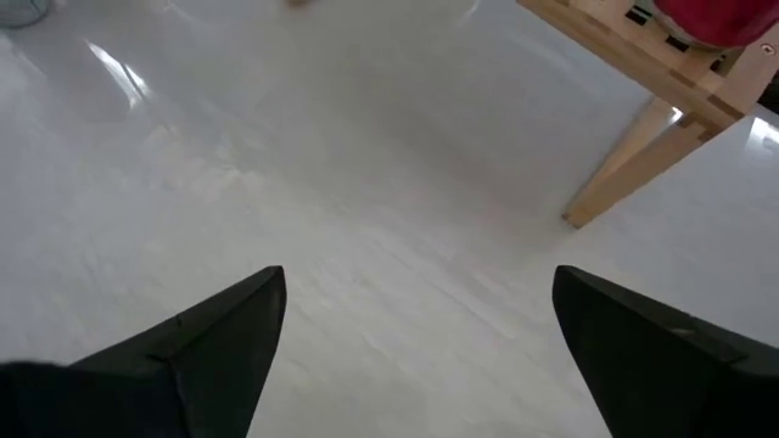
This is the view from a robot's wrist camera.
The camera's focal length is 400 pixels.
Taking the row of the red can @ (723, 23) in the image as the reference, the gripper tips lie below it.
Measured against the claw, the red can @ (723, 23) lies right.
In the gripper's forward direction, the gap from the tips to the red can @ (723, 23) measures 5.3 inches.
